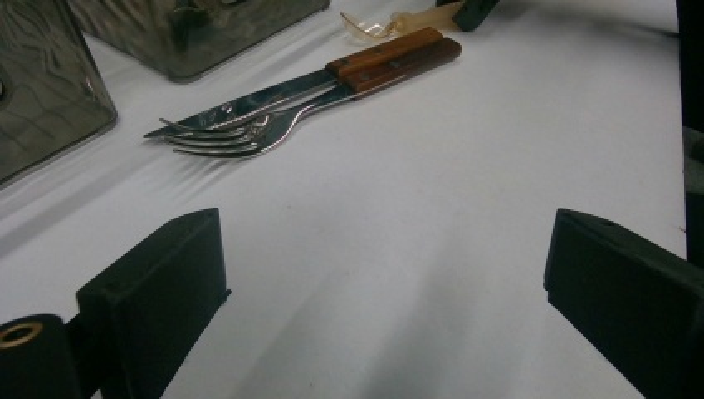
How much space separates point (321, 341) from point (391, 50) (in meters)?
0.182

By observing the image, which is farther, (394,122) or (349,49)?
(349,49)

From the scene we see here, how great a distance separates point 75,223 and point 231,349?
8.2 cm

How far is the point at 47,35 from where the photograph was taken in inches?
5.25

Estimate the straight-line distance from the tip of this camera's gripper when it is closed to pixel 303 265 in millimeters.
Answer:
43

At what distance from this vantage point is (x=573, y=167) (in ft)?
0.640

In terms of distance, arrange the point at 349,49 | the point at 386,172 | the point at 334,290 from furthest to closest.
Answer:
the point at 349,49 > the point at 386,172 > the point at 334,290

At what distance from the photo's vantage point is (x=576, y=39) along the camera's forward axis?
30.1 cm

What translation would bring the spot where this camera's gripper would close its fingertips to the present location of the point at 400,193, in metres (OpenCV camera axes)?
(0.013, -0.009, 0.055)

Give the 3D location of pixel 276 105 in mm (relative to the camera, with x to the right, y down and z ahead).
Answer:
(-39, -49, 191)

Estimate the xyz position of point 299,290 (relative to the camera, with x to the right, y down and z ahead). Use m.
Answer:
(-0.019, 0.034, 0.132)

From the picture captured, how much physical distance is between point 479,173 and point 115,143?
0.578 ft

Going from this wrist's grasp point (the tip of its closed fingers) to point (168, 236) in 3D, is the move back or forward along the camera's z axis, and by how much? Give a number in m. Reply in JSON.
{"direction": "back", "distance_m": 0.036}

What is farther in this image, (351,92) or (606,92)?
(606,92)

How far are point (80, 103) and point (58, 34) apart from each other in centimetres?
2.9

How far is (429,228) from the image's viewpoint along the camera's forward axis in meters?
0.157

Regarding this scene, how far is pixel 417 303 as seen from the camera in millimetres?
134

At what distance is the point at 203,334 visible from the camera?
0.387ft

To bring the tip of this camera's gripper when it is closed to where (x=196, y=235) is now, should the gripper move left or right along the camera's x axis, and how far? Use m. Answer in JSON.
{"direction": "left", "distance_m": 0.044}

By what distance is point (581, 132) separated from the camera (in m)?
0.217

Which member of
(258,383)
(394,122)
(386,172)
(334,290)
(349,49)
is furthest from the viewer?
(349,49)

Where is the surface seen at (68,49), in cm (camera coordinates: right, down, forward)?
(-11.2, -6.0, 14.2)

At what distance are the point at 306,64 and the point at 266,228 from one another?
12.6cm

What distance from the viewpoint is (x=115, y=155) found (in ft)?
0.532

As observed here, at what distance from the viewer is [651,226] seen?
174 mm

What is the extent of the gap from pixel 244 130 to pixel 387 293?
10.5 cm

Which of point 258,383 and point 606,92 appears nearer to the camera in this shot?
point 258,383
